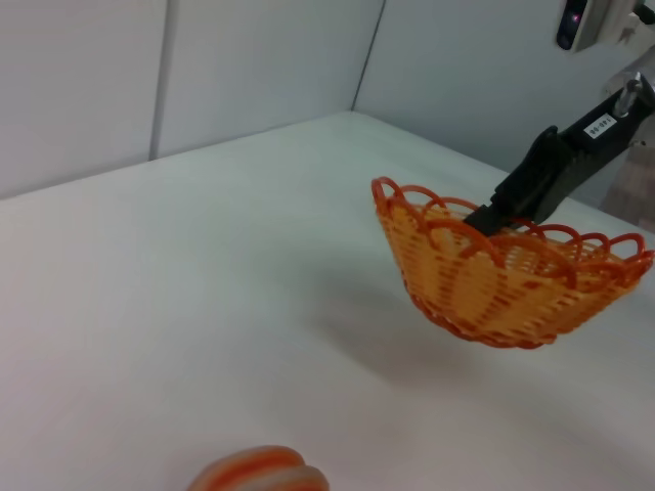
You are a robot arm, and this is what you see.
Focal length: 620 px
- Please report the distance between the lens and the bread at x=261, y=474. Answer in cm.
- 24 cm
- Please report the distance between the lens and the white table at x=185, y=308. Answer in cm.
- 38 cm
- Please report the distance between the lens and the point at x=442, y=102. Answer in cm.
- 84 cm
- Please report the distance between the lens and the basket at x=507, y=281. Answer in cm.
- 30 cm
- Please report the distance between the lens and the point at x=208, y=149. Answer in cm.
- 61 cm
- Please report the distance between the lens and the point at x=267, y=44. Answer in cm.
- 63 cm
